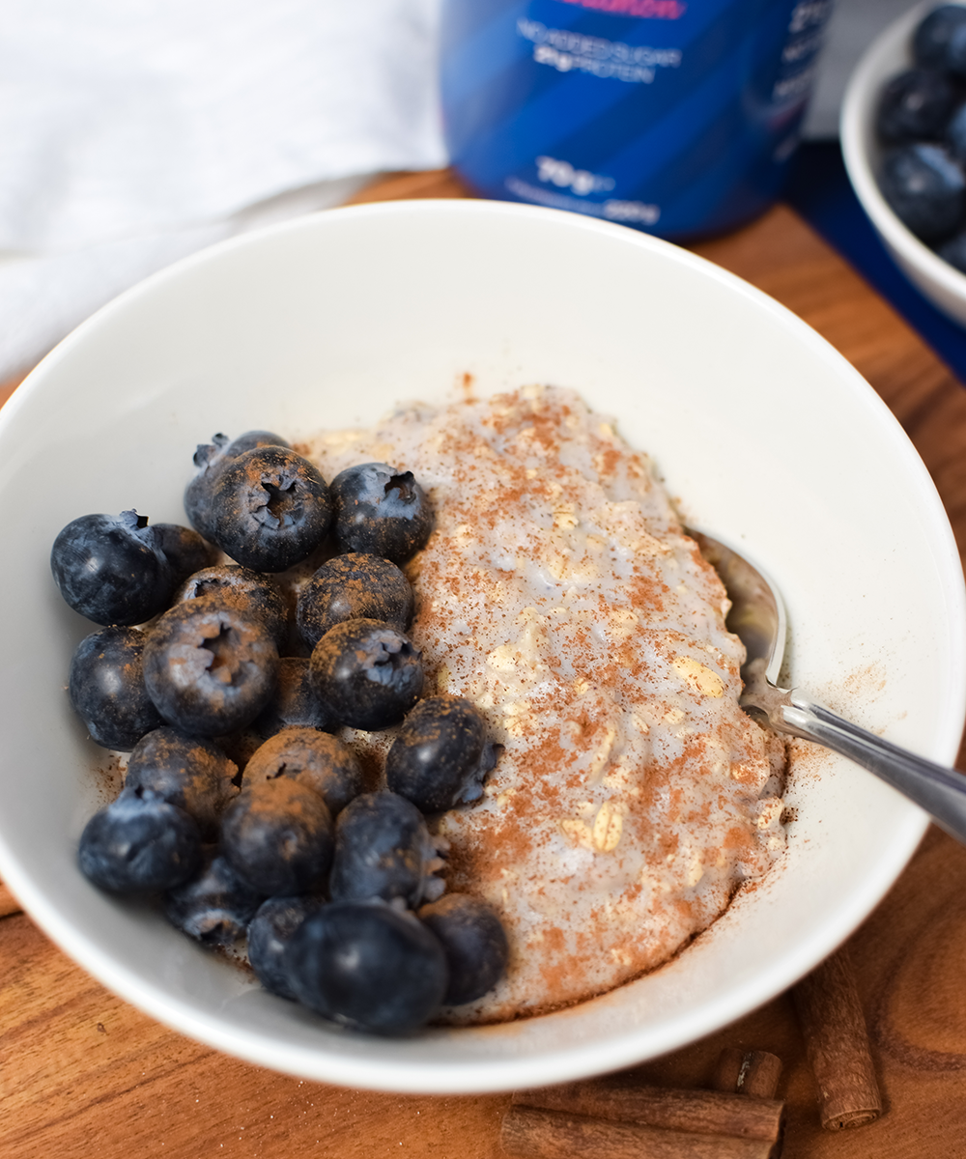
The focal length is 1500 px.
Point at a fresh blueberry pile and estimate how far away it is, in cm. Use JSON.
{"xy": [273, 728], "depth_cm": 21.4}
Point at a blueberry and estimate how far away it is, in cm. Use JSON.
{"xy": [368, 968], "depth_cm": 17.7}
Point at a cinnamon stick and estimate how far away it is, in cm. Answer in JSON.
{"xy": [661, 1108], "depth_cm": 20.6}
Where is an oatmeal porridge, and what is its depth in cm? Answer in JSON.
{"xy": [578, 693], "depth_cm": 21.4}
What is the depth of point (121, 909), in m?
0.193
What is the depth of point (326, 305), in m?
0.256
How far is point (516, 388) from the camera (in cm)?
26.5
